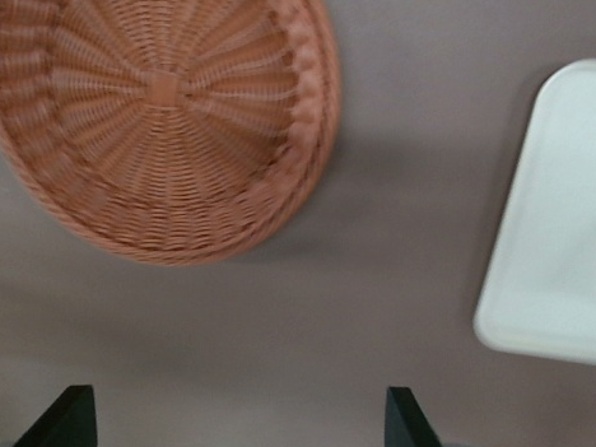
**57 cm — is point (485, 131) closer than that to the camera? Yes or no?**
Yes

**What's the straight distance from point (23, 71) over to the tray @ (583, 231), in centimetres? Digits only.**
51

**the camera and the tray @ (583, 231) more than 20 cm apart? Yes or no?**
Yes

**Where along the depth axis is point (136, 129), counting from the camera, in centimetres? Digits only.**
44

